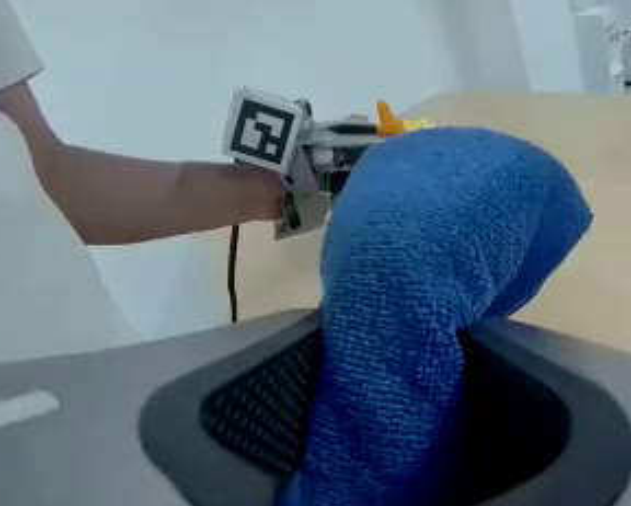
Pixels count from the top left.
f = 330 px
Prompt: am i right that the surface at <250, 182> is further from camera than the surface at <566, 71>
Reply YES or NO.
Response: NO

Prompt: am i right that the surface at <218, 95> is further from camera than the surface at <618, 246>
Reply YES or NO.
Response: YES

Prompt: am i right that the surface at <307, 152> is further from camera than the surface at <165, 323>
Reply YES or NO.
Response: NO

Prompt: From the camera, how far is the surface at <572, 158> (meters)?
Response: 0.483 metres

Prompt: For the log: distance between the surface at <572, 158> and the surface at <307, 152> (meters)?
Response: 0.521 metres

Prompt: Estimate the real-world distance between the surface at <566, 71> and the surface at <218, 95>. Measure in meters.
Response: 1.520 metres

